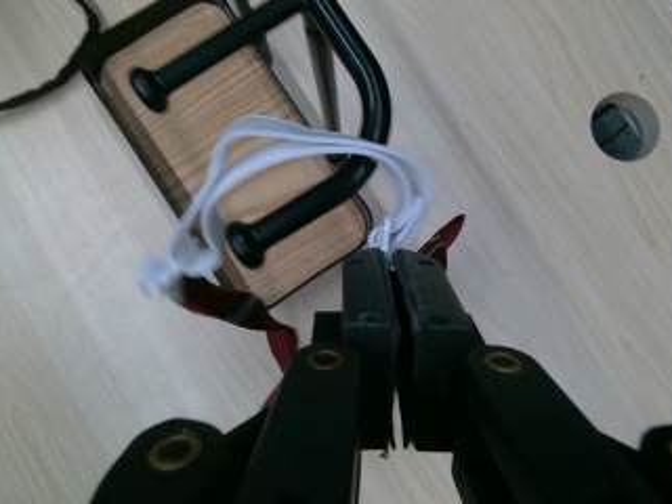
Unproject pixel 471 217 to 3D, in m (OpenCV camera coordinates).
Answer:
(0.091, -0.023, 0.305)

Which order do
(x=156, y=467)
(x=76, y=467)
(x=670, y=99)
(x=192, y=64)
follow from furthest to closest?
(x=670, y=99) > (x=76, y=467) > (x=192, y=64) > (x=156, y=467)

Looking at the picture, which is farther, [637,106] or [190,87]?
[637,106]

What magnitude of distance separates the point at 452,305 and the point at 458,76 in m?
0.27

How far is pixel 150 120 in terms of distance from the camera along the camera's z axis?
0.974 feet

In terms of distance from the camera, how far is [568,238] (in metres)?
0.31

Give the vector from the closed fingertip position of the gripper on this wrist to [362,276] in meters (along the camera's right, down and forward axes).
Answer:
(-0.005, -0.003, -0.015)

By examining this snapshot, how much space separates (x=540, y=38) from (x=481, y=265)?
0.17m

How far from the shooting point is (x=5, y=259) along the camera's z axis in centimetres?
29.7

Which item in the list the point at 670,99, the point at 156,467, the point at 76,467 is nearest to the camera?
the point at 156,467

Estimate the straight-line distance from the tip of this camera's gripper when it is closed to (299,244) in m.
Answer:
0.18

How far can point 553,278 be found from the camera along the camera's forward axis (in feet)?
0.99

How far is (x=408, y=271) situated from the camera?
10.2 cm

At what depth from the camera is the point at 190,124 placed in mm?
296

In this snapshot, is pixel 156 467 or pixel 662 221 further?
pixel 662 221

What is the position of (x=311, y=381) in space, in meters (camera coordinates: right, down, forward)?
(-0.004, 0.019, 0.067)

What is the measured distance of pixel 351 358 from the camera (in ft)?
0.24

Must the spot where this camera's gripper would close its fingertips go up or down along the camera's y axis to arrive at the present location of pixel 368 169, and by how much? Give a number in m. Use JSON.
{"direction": "up", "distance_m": 0.025}

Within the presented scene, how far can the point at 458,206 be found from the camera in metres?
0.31

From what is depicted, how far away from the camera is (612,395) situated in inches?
11.71

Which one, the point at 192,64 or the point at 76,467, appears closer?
the point at 192,64

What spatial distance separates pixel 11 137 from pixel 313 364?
329 millimetres

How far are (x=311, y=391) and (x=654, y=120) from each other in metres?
0.36

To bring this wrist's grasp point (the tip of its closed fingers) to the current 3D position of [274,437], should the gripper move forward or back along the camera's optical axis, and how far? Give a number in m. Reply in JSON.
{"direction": "back", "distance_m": 0.057}

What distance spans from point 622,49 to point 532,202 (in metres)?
0.13

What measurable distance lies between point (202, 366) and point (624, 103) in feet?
1.12

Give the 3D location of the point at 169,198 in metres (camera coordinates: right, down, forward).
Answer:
(-0.107, -0.034, 0.292)
